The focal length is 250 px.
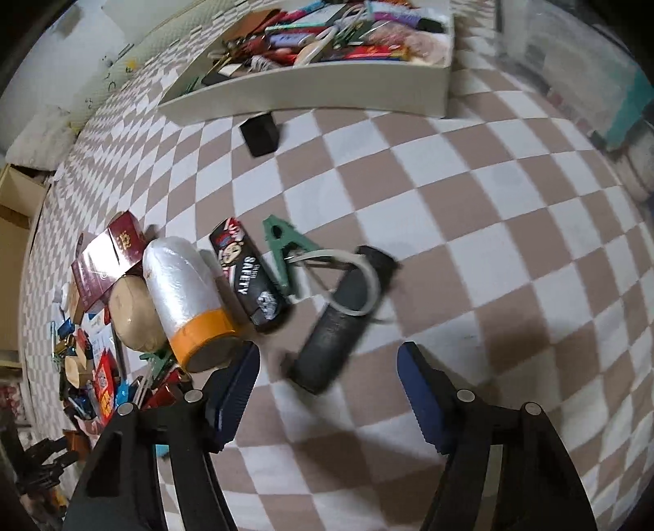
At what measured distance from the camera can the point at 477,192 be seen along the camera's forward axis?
0.126 m

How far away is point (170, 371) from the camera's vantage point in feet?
0.504

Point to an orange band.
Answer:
(203, 331)

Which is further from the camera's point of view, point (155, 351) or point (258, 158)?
point (258, 158)

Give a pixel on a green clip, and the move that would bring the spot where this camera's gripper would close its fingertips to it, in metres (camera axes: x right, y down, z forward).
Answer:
(282, 253), offset (-0.028, -0.052, 0.013)

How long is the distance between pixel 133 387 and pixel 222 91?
10.58 inches

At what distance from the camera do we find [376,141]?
0.152 meters

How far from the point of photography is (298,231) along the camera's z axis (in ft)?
0.495

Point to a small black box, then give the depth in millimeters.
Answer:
(260, 133), 165 millimeters

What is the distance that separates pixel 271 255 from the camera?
0.153 m

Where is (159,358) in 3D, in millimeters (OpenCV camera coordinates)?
(-132, 60, 157)

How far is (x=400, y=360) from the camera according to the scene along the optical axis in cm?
10.2

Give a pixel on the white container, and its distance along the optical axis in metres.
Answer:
(311, 90), 0.150 metres

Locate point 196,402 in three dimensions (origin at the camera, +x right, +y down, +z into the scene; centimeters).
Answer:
(-4.3, 3.9, 6.6)

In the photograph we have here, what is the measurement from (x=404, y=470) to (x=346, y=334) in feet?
0.280

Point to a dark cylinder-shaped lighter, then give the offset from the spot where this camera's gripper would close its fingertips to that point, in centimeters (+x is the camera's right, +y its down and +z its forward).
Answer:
(339,327), offset (0.4, -1.4, -0.6)

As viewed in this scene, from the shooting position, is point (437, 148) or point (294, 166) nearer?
point (437, 148)

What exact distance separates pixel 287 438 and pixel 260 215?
143 mm

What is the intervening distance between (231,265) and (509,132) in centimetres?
21.8

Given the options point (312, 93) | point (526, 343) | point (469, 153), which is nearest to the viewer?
point (526, 343)

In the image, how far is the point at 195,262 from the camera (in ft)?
0.448

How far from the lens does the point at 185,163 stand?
20.7 cm
